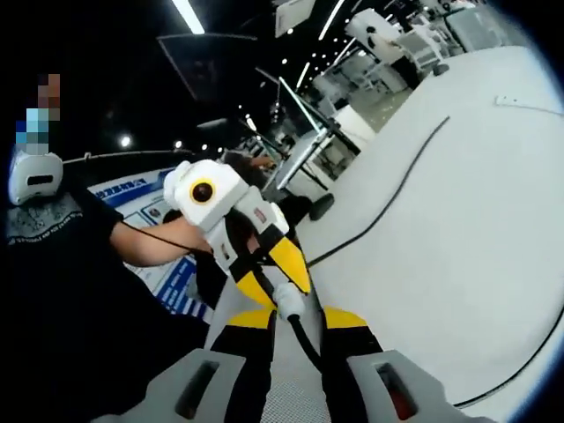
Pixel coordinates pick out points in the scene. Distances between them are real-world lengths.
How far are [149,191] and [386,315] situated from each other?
241.6 centimetres

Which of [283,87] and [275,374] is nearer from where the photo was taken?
[275,374]

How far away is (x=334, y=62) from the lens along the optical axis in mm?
3685

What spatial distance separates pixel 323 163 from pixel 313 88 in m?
3.495

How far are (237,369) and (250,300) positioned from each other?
29.2 cm

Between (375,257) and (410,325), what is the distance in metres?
0.136

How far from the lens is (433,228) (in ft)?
0.690

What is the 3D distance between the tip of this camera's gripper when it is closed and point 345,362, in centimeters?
7.7

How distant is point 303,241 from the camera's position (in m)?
0.542

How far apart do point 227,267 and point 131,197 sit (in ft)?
6.746

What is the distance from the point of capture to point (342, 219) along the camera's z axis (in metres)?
0.440

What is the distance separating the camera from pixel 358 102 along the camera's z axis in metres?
4.169

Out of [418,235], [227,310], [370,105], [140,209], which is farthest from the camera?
[370,105]

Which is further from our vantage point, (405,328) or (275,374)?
(275,374)

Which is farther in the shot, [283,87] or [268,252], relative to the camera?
[283,87]

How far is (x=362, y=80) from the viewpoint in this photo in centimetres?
344.2

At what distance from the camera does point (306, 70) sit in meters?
4.109

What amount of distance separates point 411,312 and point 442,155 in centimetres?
29.4

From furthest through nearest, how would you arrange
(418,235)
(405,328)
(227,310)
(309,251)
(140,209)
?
(140,209)
(309,251)
(227,310)
(418,235)
(405,328)

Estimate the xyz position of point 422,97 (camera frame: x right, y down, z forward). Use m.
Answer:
(0.485, -0.449, 0.443)

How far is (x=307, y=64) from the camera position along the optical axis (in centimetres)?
401.7

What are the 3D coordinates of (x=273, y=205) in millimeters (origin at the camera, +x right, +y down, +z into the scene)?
(-17, -14, 188)

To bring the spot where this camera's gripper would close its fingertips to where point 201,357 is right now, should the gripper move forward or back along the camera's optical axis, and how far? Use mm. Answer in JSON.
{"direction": "back", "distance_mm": 74}

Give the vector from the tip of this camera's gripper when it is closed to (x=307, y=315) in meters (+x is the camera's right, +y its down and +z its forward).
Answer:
(0.029, 0.119, 0.189)

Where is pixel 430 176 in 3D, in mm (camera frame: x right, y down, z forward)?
(257, -78, 265)

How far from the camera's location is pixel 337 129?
68.0 centimetres

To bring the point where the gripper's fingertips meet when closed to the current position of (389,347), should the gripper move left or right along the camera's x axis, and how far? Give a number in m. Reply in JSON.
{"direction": "right", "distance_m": 0.112}
